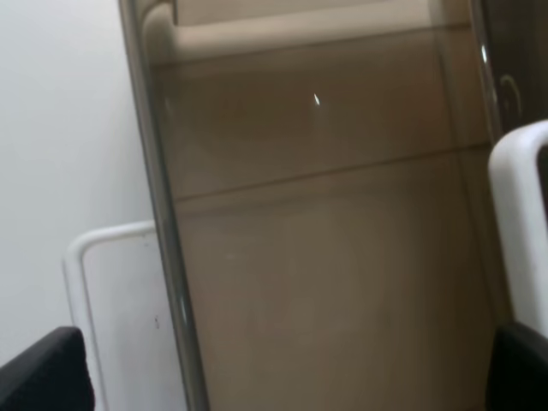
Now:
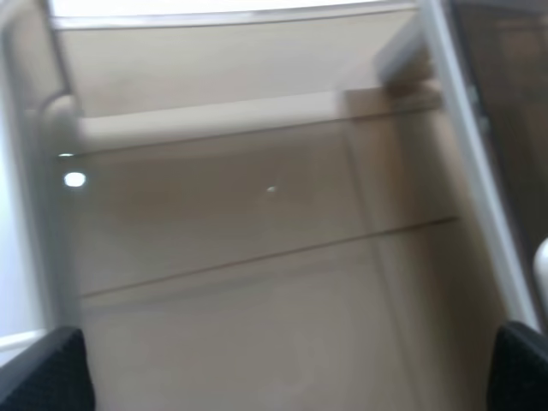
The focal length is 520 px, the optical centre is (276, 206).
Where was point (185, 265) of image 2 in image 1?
[274, 175]
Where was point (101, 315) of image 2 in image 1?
[197, 219]
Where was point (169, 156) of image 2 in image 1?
[258, 66]
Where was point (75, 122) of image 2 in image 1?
[172, 31]
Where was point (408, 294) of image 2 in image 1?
[496, 210]
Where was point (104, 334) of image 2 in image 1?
[200, 236]
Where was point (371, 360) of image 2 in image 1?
[454, 273]
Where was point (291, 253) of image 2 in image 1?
[377, 166]
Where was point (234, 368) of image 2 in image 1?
[320, 274]
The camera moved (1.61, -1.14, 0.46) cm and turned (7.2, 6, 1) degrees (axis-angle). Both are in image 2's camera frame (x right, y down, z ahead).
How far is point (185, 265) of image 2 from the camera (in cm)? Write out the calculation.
In image 1: (274, 175)
Lens distortion: small
Corrected for the turn = (274, 175) rotated by (-7.2, -6, -1) degrees = (219, 241)
Shift in x = 219 − 185 = 34 px
Pixels from centre = 219 − 276 = -57 px
Depth = (focal length × move right − pixels from centre × move ahead) ÷ shift = (520 × 1.61 − (-57) × 0.46) ÷ 34 = (837.2 − (-26.22)) ÷ 34 = 863.42 ÷ 34 = 25.4 cm
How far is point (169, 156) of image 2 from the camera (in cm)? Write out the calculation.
In image 1: (258, 66)
Lens distortion: small
Corrected for the turn = (258, 66) rotated by (-7.2, -6, -1) degrees = (202, 134)
Shift in x = 202 − 169 = 33 px
Pixels from centre = 202 − 276 = -74 px
Depth = (focal length × move right − pixels from centre × move ahead) ÷ shift = (520 × 1.61 − (-74) × 0.46) ÷ 33 = (837.2 − (-34.04)) ÷ 33 = 871.24 ÷ 33 = 26.4 cm
